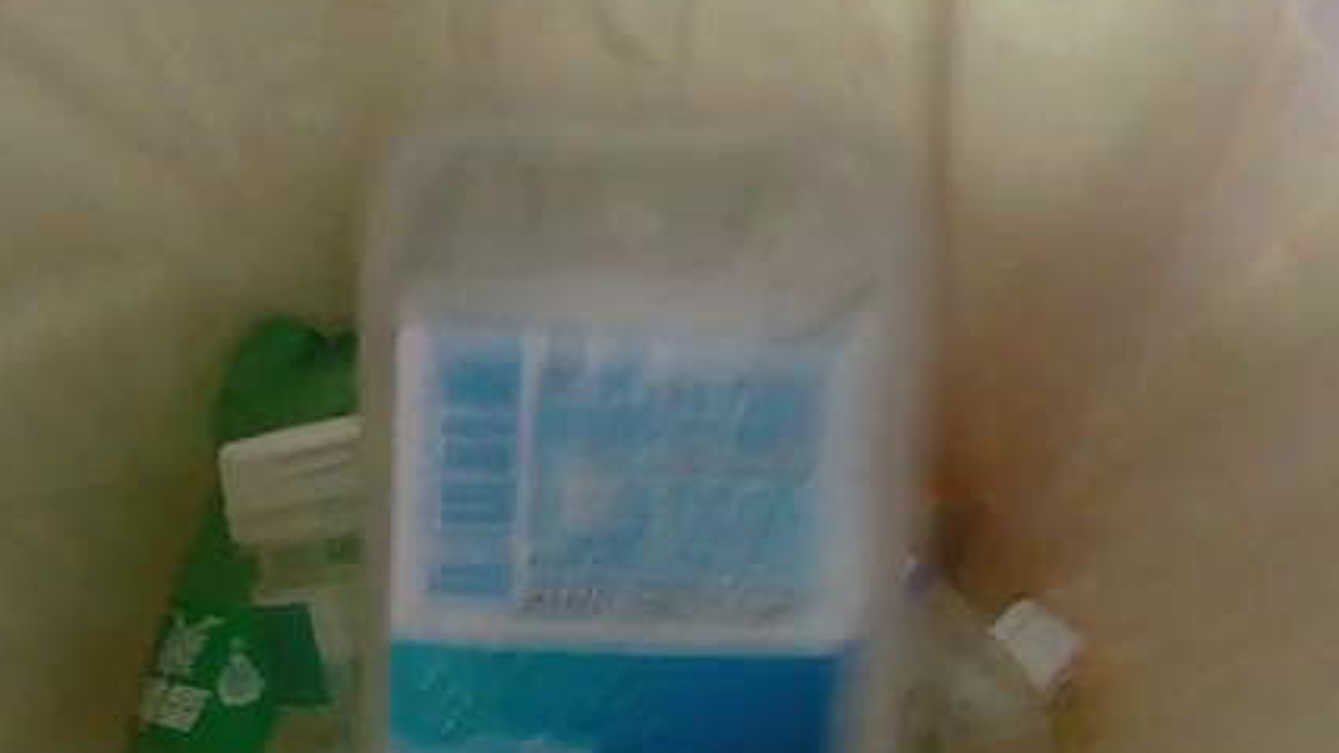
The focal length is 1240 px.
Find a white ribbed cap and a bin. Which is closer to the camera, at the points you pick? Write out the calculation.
White ribbed cap: pixel (291, 480), depth ≈ 23.0 cm
Bin: pixel (1277, 61), depth ≈ 18.3 cm
Comparison: 18.3 < 23.0
Closer to the camera: bin
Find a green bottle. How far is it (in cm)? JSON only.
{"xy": [206, 716], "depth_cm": 24.6}
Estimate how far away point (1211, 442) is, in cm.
22.3
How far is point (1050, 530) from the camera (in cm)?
27.6
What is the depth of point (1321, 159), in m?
0.18
